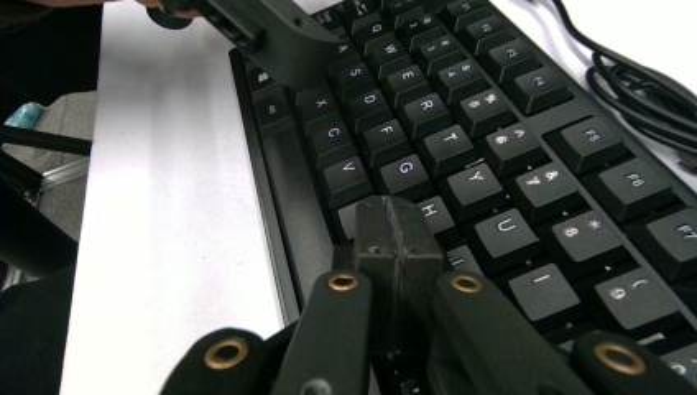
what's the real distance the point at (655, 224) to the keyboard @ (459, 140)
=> 2.4 in
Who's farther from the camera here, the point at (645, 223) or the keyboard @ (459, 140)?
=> The keyboard @ (459, 140)
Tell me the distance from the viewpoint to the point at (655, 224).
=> 3.9 in
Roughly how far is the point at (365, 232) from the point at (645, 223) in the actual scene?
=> 3.2 in
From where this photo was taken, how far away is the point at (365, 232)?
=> 3.1 in
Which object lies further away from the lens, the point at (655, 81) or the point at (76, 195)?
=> The point at (76, 195)
